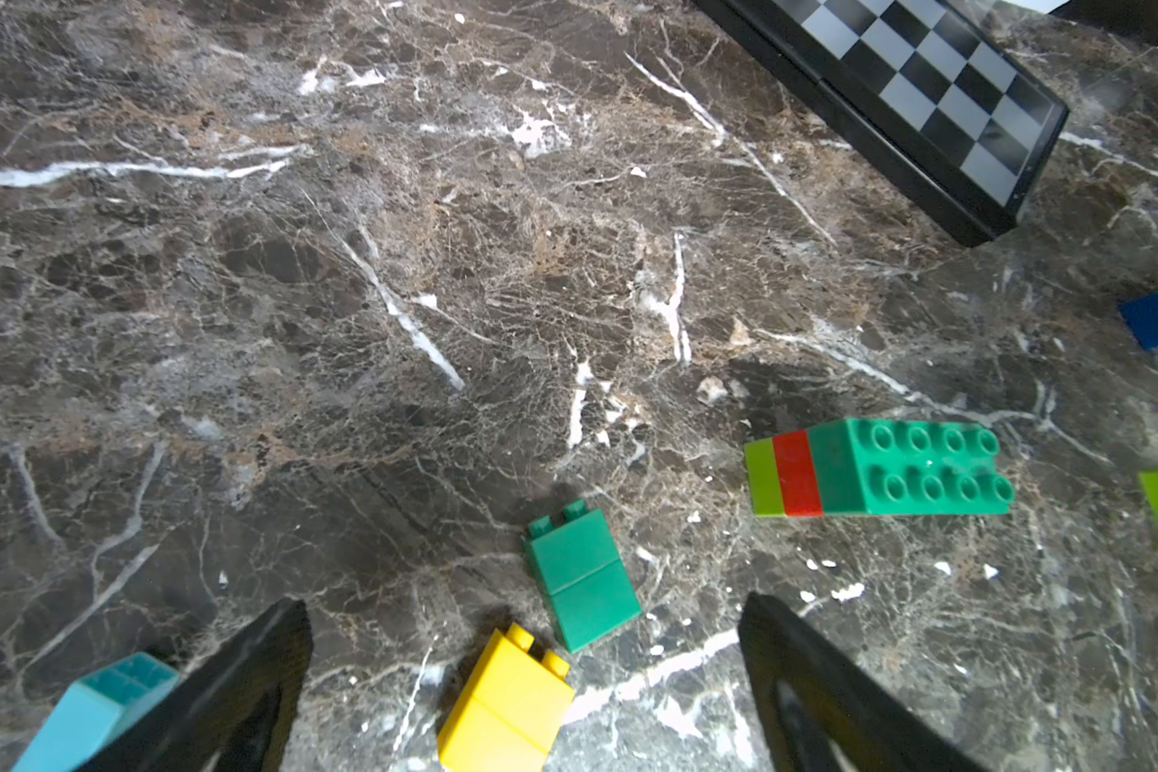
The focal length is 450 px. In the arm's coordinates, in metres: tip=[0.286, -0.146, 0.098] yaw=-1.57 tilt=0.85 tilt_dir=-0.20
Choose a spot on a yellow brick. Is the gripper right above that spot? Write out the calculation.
Yellow brick: at (503, 706)
Spot straight below the gripper: (471, 582)
Gap right in the image ≈ 0.010 m
Gap up in the image ≈ -0.035 m
Image right, in the arm's axes = (cos(yaw), sin(yaw)) = (cos(-1.57), sin(-1.57)) = (0.001, -1.000)
Image up, in the arm's axes = (-sin(yaw), cos(yaw)) = (1.000, 0.001)
Move = gap right × image right + gap up × image up = 0.010 × (0.001, -1.000) + (-0.035) × (1.000, 0.001) = (-0.035, -0.010) m
Target = tip + move = (0.286, -0.146) + (-0.035, -0.010) = (0.251, -0.156) m
Distance to move = √((-0.035)² + (-0.010)²) = 0.036 m
Lined up (within 0.02 m)? 0.036 ≥ 0.02, so no
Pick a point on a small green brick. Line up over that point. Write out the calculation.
Small green brick: at (583, 582)
Spot straight below the gripper: (471, 582)
Gap right in the image ≈ 0.040 m
Gap up in the image ≈ 0.001 m
Image right, in the arm's axes = (cos(yaw), sin(yaw)) = (cos(-1.57), sin(-1.57)) = (0.001, -1.000)
Image up, in the arm's axes = (-sin(yaw), cos(yaw)) = (1.000, 0.001)
Move = gap right × image right + gap up × image up = 0.040 × (0.001, -1.000) + 0.001 × (1.000, 0.001) = (0.001, -0.040) m
Target = tip + move = (0.286, -0.146) + (0.001, -0.040) = (0.287, -0.186) m
Distance to move = √(0.001² + (-0.040)²) = 0.040 m
Lined up before the move (within 0.02 m)? 0.040 ≥ 0.02, so no
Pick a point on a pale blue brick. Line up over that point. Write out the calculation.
Pale blue brick: at (93, 713)
Spot straight below the gripper: (471, 582)
Gap right in the image ≈ -0.103 m
Gap up in the image ≈ -0.026 m
Image right, in the arm's axes = (cos(yaw), sin(yaw)) = (cos(-1.57), sin(-1.57)) = (0.001, -1.000)
Image up, in the arm's axes = (-sin(yaw), cos(yaw)) = (1.000, 0.001)
Move = gap right × image right + gap up × image up = -0.103 × (0.001, -1.000) + (-0.026) × (1.000, 0.001) = (-0.026, 0.103) m
Target = tip + move = (0.286, -0.146) + (-0.026, 0.103) = (0.260, -0.043) m
Distance to move = √((-0.026)² + 0.103²) = 0.106 m
Lined up before the move (within 0.02 m)? 0.106 ≥ 0.02, so no
